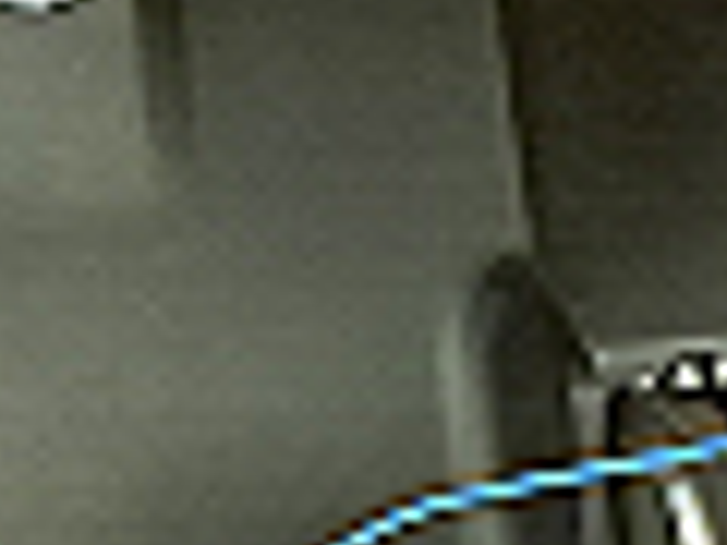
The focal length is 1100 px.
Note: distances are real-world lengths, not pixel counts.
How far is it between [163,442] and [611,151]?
22.3 centimetres

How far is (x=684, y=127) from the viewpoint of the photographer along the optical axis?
477mm

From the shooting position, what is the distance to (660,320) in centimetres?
45.9

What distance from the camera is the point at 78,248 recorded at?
1.312 ft

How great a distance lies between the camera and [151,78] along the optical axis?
41.6 centimetres

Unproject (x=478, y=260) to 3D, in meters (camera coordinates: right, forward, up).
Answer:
(0.044, 0.415, 0.004)

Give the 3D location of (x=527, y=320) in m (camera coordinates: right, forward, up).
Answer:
(0.059, 0.393, -0.018)

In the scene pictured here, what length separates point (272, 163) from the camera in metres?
0.41

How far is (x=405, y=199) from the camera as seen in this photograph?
41.8 cm

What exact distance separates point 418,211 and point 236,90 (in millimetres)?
80

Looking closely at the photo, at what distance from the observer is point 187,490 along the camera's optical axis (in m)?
0.39

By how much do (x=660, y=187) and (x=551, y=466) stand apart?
0.509ft

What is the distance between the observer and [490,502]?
38.2 centimetres

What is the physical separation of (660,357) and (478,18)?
0.520 feet

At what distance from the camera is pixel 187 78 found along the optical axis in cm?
41.8

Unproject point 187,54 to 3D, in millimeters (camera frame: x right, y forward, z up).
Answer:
(-63, 419, 79)

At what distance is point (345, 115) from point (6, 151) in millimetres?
120

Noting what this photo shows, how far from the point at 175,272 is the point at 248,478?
7.8 cm
